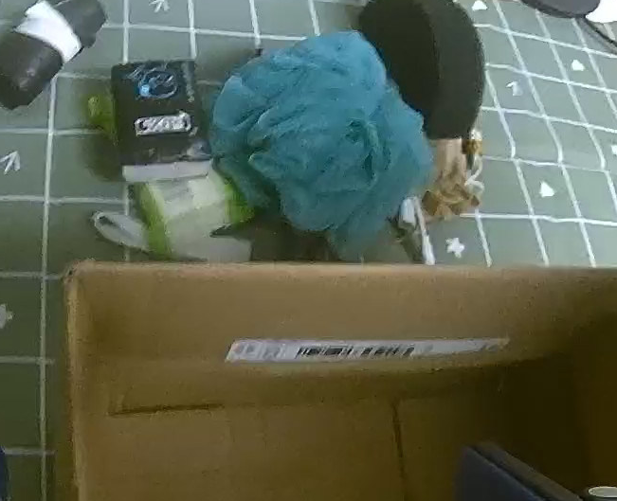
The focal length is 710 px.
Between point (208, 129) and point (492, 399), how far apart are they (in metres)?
0.234

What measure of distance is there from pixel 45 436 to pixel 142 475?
5.6cm

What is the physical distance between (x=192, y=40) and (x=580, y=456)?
376mm

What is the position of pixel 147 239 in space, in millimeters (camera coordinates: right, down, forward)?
(-93, -7, 403)

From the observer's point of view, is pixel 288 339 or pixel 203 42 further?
pixel 203 42

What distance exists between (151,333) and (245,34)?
0.322 metres

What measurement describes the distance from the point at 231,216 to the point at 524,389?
0.201 meters

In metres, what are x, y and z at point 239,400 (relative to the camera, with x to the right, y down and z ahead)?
(-0.035, 0.077, 0.357)

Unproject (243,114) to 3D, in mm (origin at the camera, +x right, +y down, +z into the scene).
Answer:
(-35, -74, 378)

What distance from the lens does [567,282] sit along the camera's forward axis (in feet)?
0.916

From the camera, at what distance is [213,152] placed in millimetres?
401

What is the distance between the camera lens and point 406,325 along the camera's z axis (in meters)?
0.280

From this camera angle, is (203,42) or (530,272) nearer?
(530,272)

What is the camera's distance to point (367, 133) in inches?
14.91

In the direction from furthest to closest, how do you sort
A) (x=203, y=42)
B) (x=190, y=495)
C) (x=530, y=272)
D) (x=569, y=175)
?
(x=569, y=175) > (x=203, y=42) > (x=190, y=495) > (x=530, y=272)

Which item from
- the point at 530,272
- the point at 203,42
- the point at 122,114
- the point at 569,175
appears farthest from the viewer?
the point at 569,175

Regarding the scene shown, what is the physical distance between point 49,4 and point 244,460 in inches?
12.32

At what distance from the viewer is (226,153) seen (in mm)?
399

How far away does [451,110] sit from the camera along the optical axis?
1.550ft

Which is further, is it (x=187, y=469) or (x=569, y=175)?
(x=569, y=175)

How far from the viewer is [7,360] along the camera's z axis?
35.1 centimetres

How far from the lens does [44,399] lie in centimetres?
34.8

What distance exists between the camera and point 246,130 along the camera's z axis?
38.3cm
